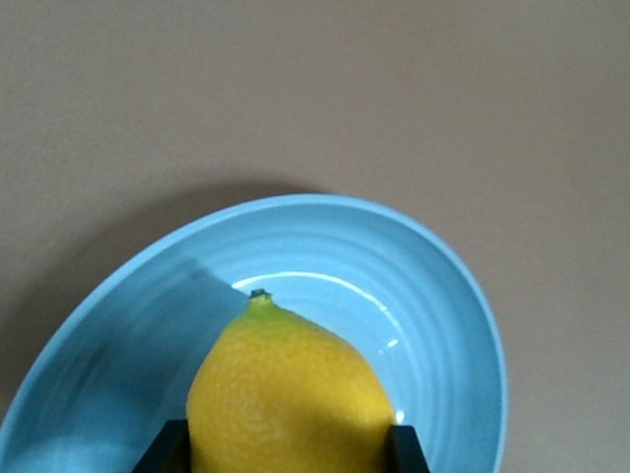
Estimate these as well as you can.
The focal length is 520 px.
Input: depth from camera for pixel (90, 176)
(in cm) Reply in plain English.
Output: Looking through the camera, pixel (90, 176) is about 16.3 cm away.
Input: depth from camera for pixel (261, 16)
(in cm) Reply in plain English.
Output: Looking through the camera, pixel (261, 16) is about 18.5 cm away.
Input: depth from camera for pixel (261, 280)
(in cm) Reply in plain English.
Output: Looking through the camera, pixel (261, 280) is about 18.5 cm away.
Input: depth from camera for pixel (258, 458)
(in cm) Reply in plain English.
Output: Looking through the camera, pixel (258, 458) is about 13.6 cm away.
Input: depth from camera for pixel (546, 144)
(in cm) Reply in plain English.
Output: Looking through the camera, pixel (546, 144) is about 26.1 cm away.
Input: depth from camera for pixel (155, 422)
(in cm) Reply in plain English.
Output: Looking through the camera, pixel (155, 422) is about 17.3 cm away.
